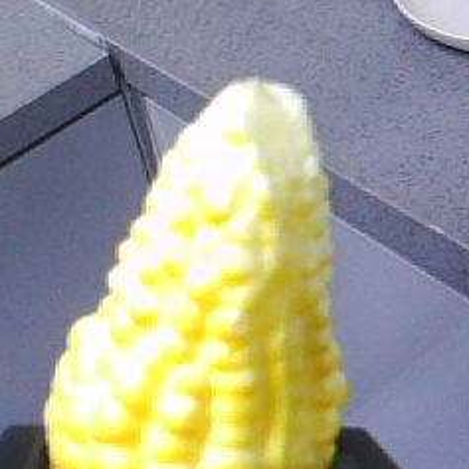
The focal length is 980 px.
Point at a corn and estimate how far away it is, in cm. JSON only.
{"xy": [212, 404], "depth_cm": 9.9}
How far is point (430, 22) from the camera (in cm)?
77.2
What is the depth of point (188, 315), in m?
0.098
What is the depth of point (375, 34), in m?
0.788
